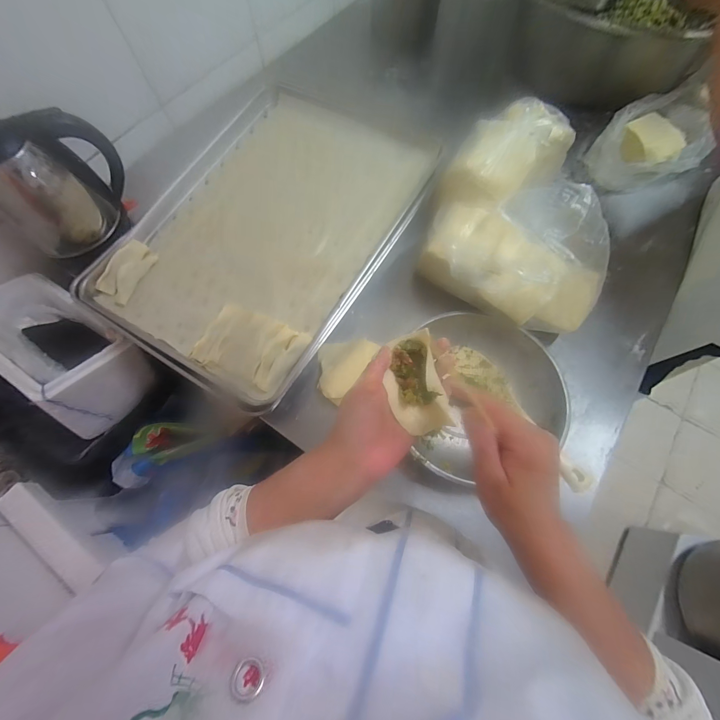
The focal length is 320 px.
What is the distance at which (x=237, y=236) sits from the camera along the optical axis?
1.907ft

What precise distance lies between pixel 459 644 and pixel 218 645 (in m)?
0.12

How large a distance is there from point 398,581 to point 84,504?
0.77m

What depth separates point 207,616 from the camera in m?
0.16

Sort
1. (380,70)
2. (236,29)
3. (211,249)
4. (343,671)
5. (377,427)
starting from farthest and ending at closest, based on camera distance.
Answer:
(380,70)
(236,29)
(211,249)
(377,427)
(343,671)

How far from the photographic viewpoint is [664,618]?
2.997 feet

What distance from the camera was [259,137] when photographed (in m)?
0.66

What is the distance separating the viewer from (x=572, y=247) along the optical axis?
1.492ft

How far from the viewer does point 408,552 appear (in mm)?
205

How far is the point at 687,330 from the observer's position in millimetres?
604

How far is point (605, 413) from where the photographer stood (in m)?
0.49

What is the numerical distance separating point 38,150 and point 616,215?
1012mm

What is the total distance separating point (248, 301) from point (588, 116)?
0.87 metres

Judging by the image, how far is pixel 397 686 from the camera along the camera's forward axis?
0.15m

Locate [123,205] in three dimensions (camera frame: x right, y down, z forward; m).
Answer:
(-0.442, -0.289, 0.592)

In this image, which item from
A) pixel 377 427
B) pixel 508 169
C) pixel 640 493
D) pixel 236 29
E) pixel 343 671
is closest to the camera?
pixel 343 671

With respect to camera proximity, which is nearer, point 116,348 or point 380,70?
point 116,348

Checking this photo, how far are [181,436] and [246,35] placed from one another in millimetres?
939

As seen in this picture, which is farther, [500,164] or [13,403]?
[13,403]

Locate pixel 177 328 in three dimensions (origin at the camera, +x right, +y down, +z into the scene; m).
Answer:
(-0.295, -0.051, 0.512)

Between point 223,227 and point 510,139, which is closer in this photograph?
point 510,139

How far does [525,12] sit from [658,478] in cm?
157.4

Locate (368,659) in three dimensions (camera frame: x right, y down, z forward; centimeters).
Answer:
(0.4, 14.9, 15.7)
